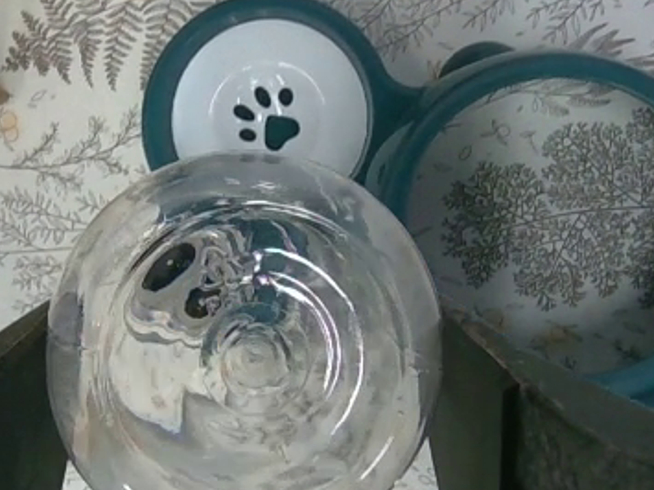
1. Estimate the real-world distance between pixel (52, 481) and pixel (225, 408).
3.4 centimetres
2. Could you estimate how far pixel (19, 113) is from the camera?
36.6 centimetres
3. whether pixel (505, 69) is farther from the viewer than pixel (52, 481)
Return a boolean.
true
4. distance from camera to pixel (233, 455)?
12.3 centimetres
5. is pixel (225, 408) further away than 19 centimetres from cam
Return a boolean.
false
